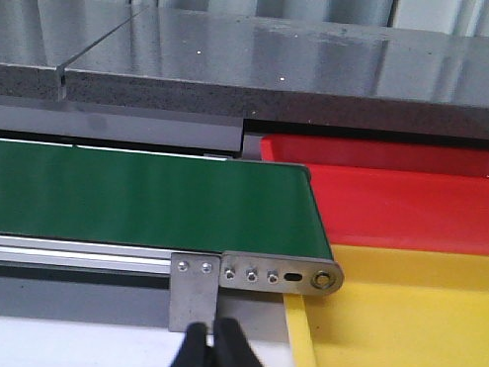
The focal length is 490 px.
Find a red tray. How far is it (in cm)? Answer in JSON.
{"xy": [385, 195], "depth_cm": 56.0}
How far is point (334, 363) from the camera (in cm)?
33.3
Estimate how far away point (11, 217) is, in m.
0.338
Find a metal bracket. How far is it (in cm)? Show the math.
Pixel: (195, 272)
Endpoints: (170, 291), (218, 292)
Apparent size = sqrt((218 - 170)^2 + (292 - 291)^2) = 48 px
True size: about 3.3 cm
Distance from the camera = focal length * true size / apparent size = 490 * 3.3 / 48 = 33.7 cm
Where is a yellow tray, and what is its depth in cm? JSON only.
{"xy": [412, 356], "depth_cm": 34.4}
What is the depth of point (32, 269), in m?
0.403
